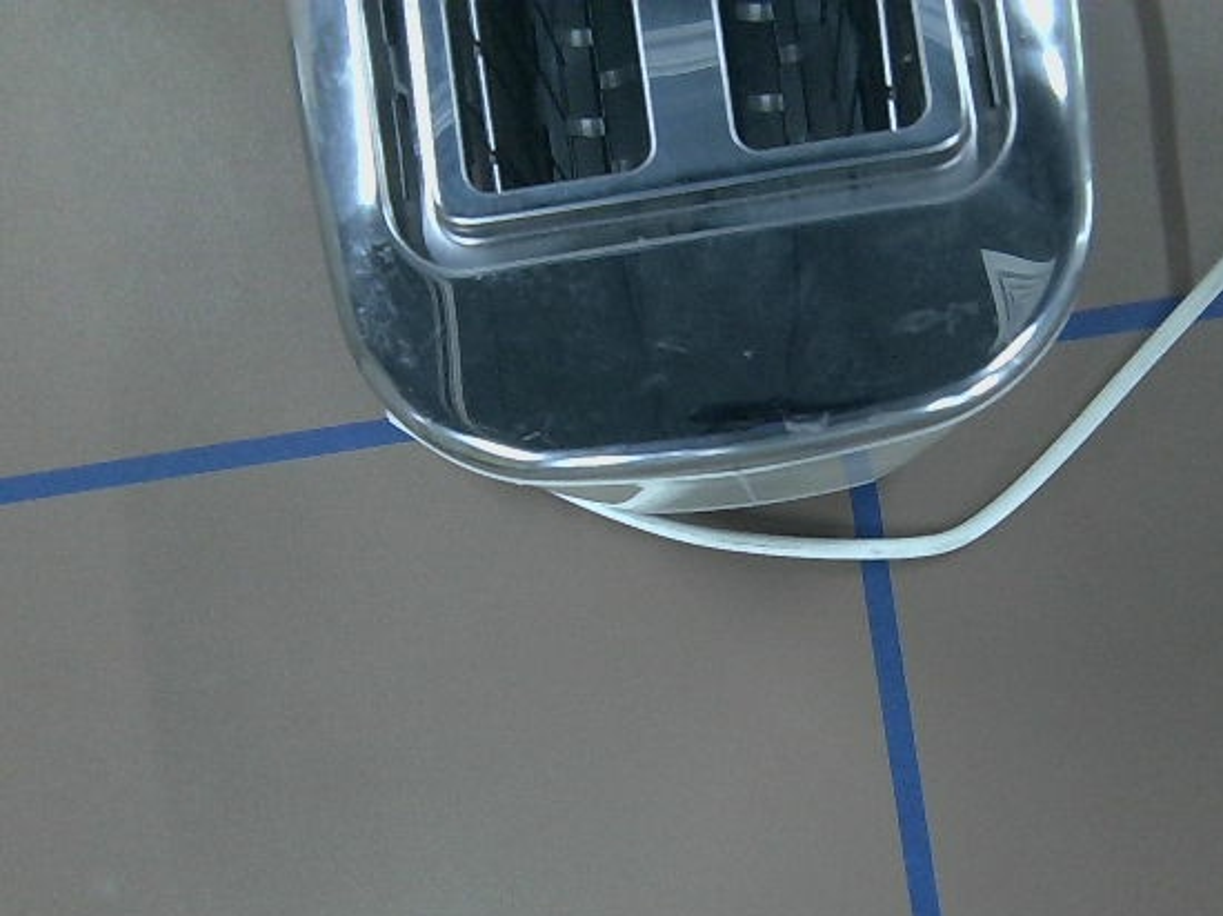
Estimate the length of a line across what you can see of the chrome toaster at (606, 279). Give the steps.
Actual size ≈ 14.4 cm
Opposite edges: (334, 279), (1079, 279)
Size in pixels = 1079 − 334 = 745 px
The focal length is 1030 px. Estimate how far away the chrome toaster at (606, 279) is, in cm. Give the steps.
Distance = focal length × actual size / size in pixels = 1030 × 14.4 / 745 = 19.9 cm
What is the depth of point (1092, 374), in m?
0.370
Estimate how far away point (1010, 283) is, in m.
0.194
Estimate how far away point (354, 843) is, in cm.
38.8
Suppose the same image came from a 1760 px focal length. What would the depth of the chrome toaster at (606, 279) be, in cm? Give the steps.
Distance = focal length × actual size / size in pixels = 1760 × 14.4 / 745 = 34.0 cm
